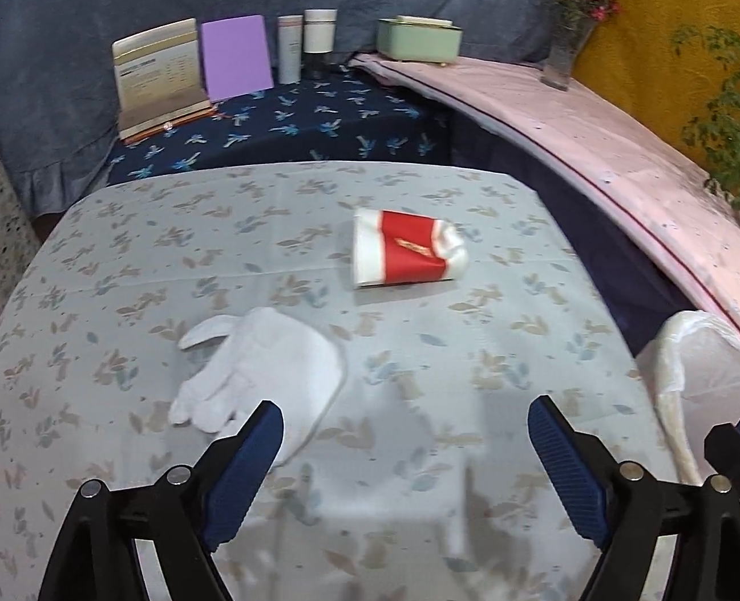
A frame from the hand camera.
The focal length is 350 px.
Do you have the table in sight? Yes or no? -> Yes
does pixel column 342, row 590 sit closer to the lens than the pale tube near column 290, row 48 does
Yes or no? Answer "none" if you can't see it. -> Yes
